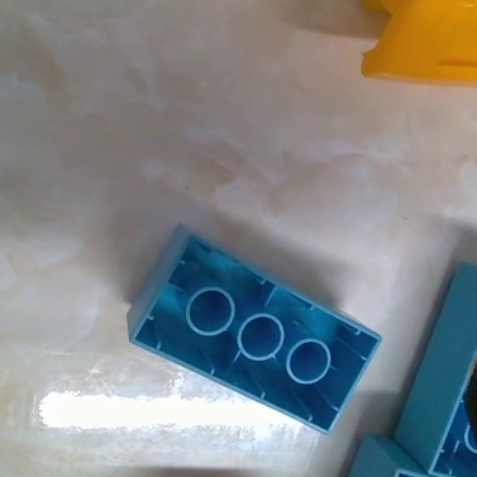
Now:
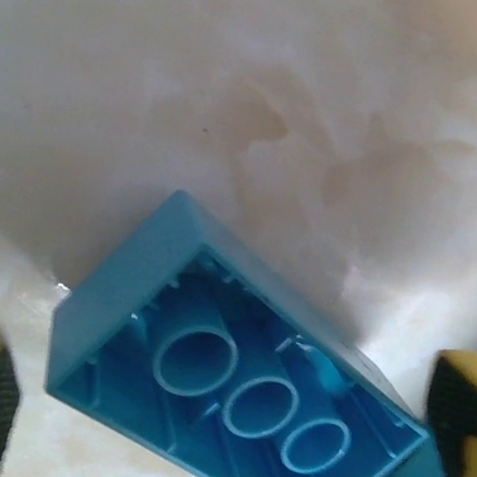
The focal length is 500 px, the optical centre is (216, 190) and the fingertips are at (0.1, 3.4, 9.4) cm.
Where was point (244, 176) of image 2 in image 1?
[218, 208]
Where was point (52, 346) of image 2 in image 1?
[128, 328]
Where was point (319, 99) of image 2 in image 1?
[247, 153]
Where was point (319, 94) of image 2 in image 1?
[246, 150]
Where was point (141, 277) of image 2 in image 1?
[167, 269]
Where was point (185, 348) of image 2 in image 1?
[205, 310]
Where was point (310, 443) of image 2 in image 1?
[305, 361]
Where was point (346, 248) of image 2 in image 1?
[301, 241]
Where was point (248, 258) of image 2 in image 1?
[233, 254]
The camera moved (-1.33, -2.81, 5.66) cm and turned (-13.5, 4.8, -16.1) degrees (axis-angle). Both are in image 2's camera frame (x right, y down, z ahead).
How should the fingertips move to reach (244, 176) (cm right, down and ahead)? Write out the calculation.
In image 1: (218, 208)
Lens distortion: small
With the camera's turn undone = (218, 208) rotated by (13.5, -4.8, 16.1) degrees = (188, 84)
Parallax in y = 84 - 176 = -92 px
Pixels from centre = 84 - 190 = -106 px
Depth = (focal length · move down - pixels from centre · move ahead) / parallax = (500 · (-2.81) - (-106) · 5.66) / (-92) = (-1405 - (-599.96)) / (-92) = -805.04 / (-92) = 8.8 cm
Right of the camera = (x - centre x) · depth / focal length = (244 - 216) · 8.8 / 500 = 0.5 cm
Down from the camera = (y - centre y) · depth / focal length = (176 - 190) · 8.8 / 500 = -0.2 cm
From the fingertips = (right, down, depth) - fingertips = (0.5, -0.2, 8.8) - (0.1, 3.4, 9.4) = (0.4, -3.6, -0.6) cm
Is that point where the fingertips would close? no
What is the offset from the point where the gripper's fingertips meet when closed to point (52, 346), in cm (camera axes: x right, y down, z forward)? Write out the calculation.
In image 1: (128, 328)
Lens distortion: small
With the camera's turn undone = (128, 328) rotated by (13.5, -4.8, 16.1) degrees = (69, 175)
Parallax in y = 175 - 346 = -171 px
Pixels from centre = 175 - 190 = -15 px
Depth = (focal length · move down - pixels from centre · move ahead) / parallax = (500 · (-2.81) - (-15) · 5.66) / (-171) = (-1405 - (-84.9)) / (-171) = -1320.1 / (-171) = 7.7 cm
Right of the camera = (x - centre x) · depth / focal length = (52 - 216) · 7.7 / 500 = -2.5 cm
Down from the camera = (y - centre y) · depth / focal length = (346 - 190) · 7.7 / 500 = 2.4 cm
From the fingertips = (right, down, depth) - fingertips = (-2.5, 2.4, 7.7) - (0.1, 3.4, 9.4) = (-2.6, -1.0, -1.7) cm
Is that point where the fingertips would close? maybe
